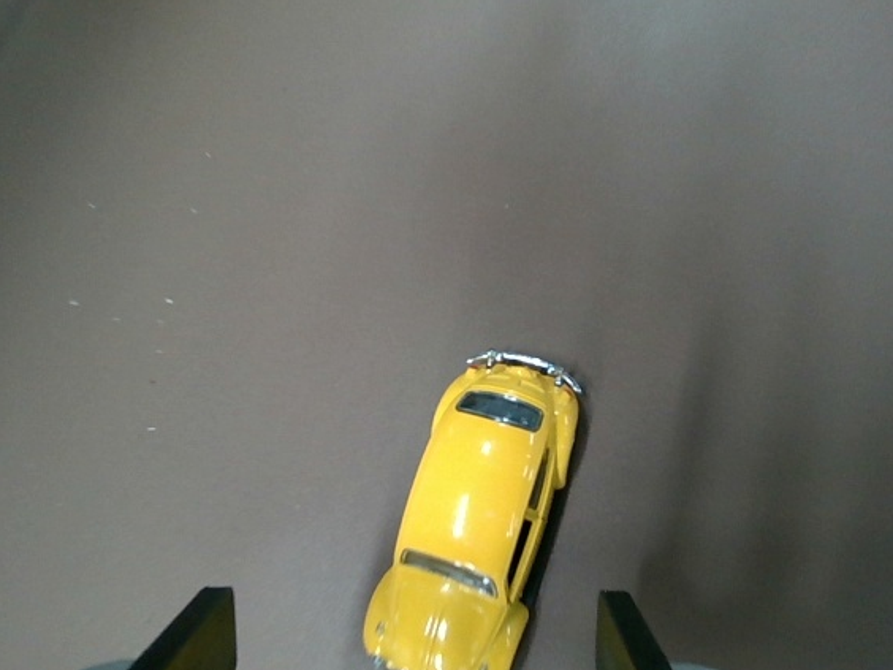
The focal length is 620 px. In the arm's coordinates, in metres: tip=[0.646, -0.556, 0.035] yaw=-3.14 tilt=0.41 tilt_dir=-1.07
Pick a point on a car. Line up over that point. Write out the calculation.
Car: at (475, 531)
Where the gripper would land: (424, 601)
Error right in the picture ≈ 0.015 m
Error up in the picture ≈ 0.019 m
Picture right, in the arm's axes = (cos(yaw), sin(yaw)) = (cos(-3.14), sin(-3.14)) = (-1.000, -0.002)
Picture up, in the arm's axes = (-sin(yaw), cos(yaw)) = (0.002, -1.000)
Move = error right × picture right + error up × picture up = 0.015 × (-1.000, -0.002) + 0.019 × (0.002, -1.000) = (-0.015, -0.019) m
Goal = tip + move = (0.646, -0.556) + (-0.015, -0.019) = (0.631, -0.575) m
Distance to move = √((-0.015)² + (-0.019)²) = 0.024 m
Lined up to begin with (within 0.02 m)? 0.024 ≥ 0.02, so no
